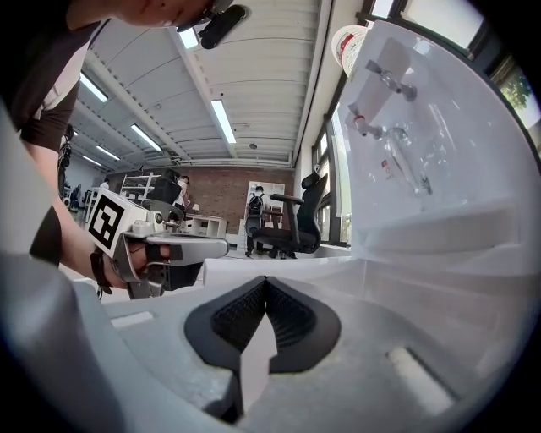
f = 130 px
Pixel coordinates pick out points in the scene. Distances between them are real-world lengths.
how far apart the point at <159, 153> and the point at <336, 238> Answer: approximately 5.59 m
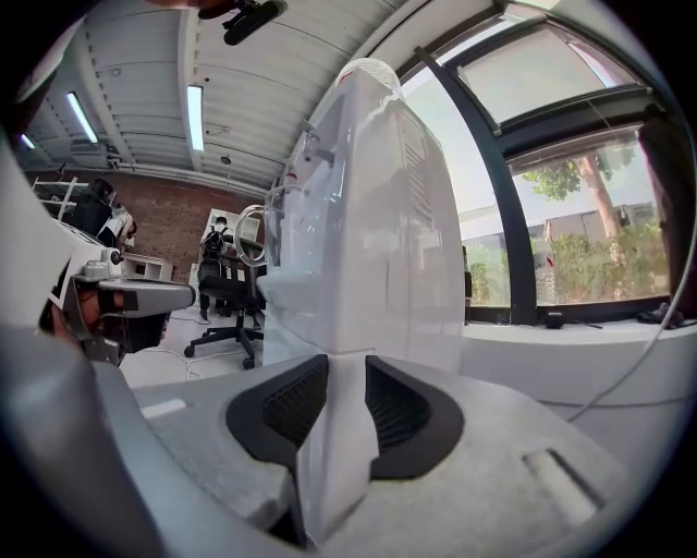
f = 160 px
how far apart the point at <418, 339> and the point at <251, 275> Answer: approximately 0.93 m
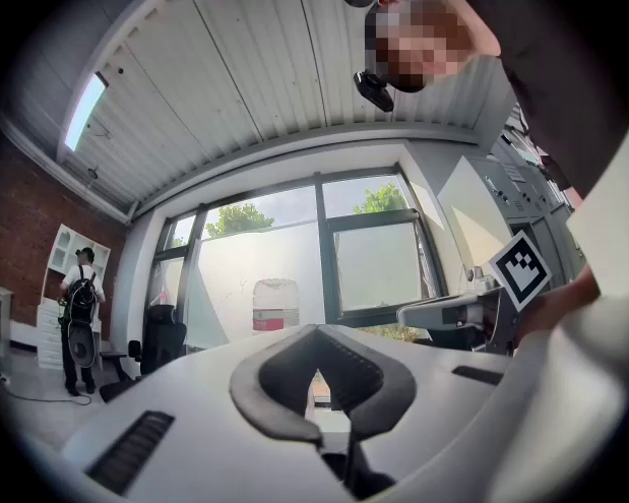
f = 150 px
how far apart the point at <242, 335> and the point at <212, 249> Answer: approximately 1.06 m
